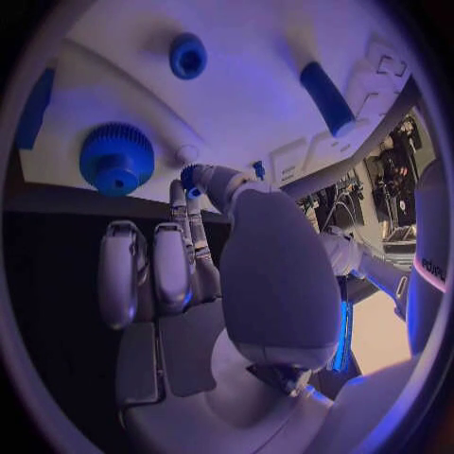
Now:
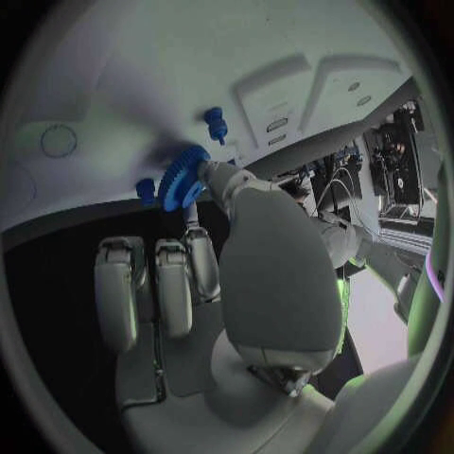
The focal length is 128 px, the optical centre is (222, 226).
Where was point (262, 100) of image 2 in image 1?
[282, 157]
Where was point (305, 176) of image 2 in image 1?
[309, 207]
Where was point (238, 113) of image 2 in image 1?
[269, 163]
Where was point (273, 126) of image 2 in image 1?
[286, 170]
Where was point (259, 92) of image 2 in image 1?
[281, 154]
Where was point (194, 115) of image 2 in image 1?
[248, 163]
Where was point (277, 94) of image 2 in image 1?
[290, 154]
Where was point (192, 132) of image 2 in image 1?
[243, 171]
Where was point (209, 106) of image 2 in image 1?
[257, 159]
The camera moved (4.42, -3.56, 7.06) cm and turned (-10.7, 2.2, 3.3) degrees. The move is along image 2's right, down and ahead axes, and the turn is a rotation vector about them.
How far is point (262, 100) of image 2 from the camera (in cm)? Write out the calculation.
Same point in image 1: (282, 157)
Lens distortion: too large to triangulate
Depth by eye ≈ 7.9 cm
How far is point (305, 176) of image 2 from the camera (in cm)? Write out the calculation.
Same point in image 1: (309, 207)
Lens distortion: too large to triangulate
Depth by eye ≈ 110.2 cm
